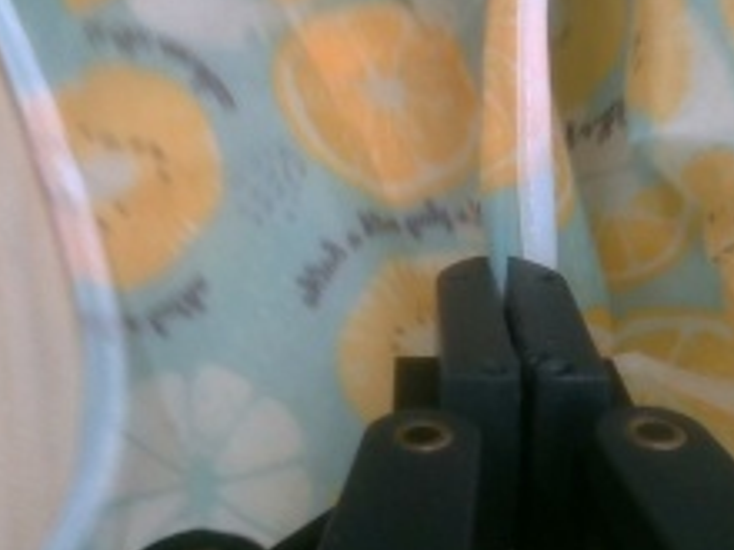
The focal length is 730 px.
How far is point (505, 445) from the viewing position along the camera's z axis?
0.252ft

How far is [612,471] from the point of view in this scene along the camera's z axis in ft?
0.208

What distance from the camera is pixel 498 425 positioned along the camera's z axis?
0.077 meters

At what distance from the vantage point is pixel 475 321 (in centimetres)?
8.9

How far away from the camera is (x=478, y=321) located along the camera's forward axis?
0.089 meters

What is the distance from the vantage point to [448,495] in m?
0.061

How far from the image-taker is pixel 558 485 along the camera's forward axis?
0.077 meters
